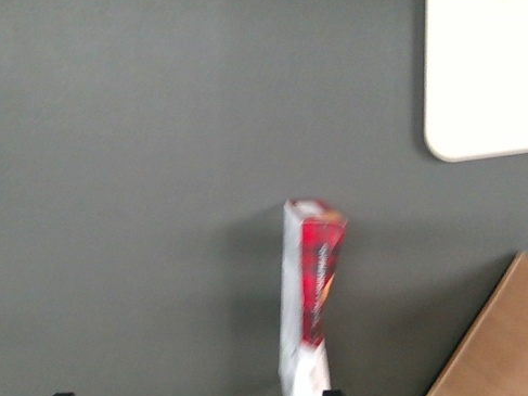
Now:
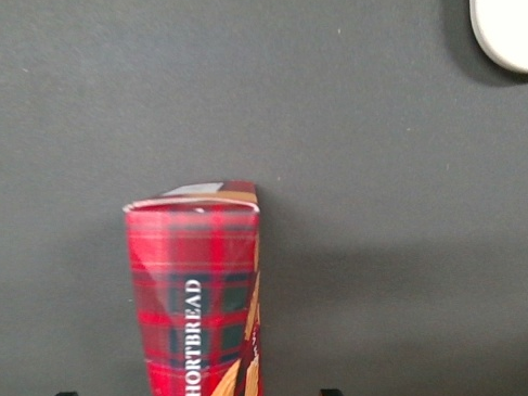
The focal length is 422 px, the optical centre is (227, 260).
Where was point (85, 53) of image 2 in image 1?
[245, 139]
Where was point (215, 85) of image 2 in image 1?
[305, 157]
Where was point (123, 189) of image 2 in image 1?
[256, 203]
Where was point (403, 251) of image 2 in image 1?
[386, 238]
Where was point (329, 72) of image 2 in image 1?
[358, 154]
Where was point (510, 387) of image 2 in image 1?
[431, 305]
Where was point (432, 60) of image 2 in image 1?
[405, 151]
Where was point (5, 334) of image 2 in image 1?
[189, 272]
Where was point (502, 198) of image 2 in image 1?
[432, 214]
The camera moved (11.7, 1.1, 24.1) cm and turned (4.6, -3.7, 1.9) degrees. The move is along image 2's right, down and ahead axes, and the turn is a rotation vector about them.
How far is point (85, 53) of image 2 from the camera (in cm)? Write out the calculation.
In image 1: (245, 139)
Lens distortion: small
With the camera's turn undone = (245, 139) rotated by (-4.6, 3.7, -1.9) degrees = (268, 173)
Shift in x = 268 - 85 = 183 px
Pixels from centre = 268 - 227 = 41 px
Depth = (focal length × move right - pixels from centre × move ahead) / shift = (422 × 11.7 - 41 × 24.1) / 183 = (4937.4 - 988.1) / 183 = 3949.3 / 183 = 21.6 cm
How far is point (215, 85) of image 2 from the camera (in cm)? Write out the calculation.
In image 1: (305, 157)
Lens distortion: small
With the camera's turn undone = (305, 157) rotated by (-4.6, 3.7, -1.9) degrees = (329, 188)
Shift in x = 329 - 215 = 114 px
Pixels from centre = 329 - 227 = 102 px
Depth = (focal length × move right - pixels from centre × move ahead) / shift = (422 × 11.7 - 102 × 24.1) / 114 = (4937.4 - 2458.2) / 114 = 2479.2 / 114 = 21.7 cm
